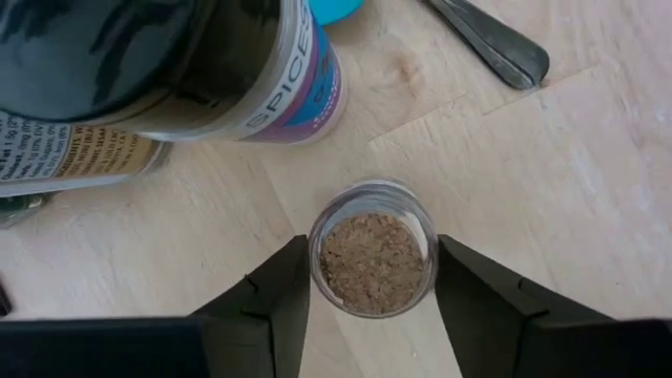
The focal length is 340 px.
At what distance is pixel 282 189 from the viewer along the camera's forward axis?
15.4cm

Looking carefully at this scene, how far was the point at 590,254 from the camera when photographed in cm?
13.7

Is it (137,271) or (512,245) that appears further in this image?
(137,271)

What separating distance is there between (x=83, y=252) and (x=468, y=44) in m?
0.209

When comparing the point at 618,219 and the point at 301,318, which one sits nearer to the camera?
the point at 301,318

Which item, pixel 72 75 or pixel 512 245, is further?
pixel 512 245

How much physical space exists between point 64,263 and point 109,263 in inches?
1.08

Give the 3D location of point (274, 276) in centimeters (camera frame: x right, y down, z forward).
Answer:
(-1.4, 1.9, 7.5)

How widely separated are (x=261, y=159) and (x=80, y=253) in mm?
113

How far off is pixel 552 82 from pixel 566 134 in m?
0.021

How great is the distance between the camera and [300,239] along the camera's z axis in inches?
4.00

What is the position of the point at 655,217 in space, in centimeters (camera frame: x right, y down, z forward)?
(12.4, 1.1, 13.1)

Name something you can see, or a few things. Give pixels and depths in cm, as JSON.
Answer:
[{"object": "larger spice jar", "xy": [264, 74], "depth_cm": 5.9}]

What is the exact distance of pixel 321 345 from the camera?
16.1cm

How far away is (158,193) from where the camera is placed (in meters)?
0.164

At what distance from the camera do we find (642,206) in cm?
13.1

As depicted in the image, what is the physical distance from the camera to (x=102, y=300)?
0.177m

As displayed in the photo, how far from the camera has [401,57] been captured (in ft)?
0.453
